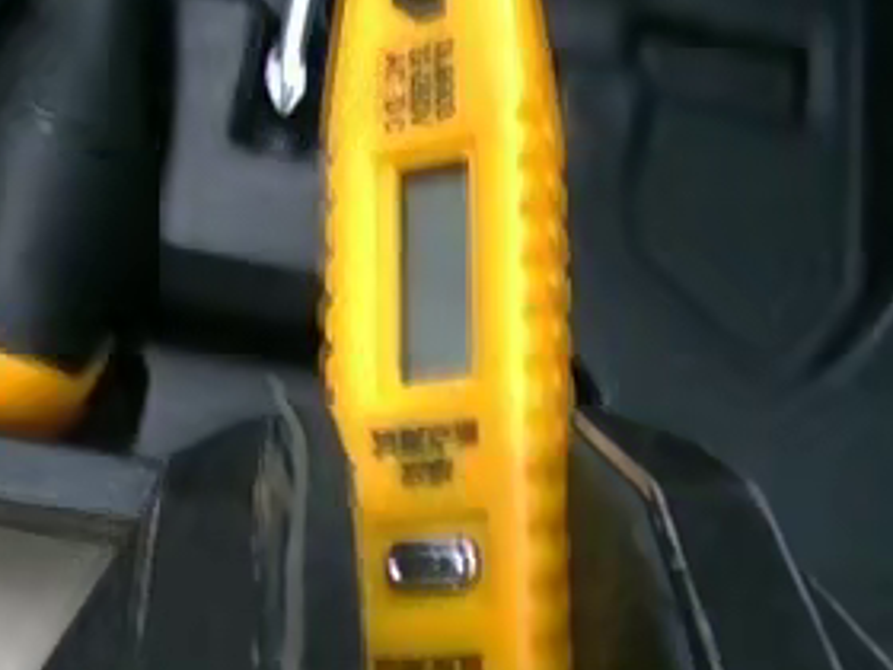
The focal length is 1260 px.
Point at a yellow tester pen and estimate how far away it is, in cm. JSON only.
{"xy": [444, 122], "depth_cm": 9.5}
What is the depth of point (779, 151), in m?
0.181
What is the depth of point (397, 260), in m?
0.094
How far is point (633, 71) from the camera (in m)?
0.182
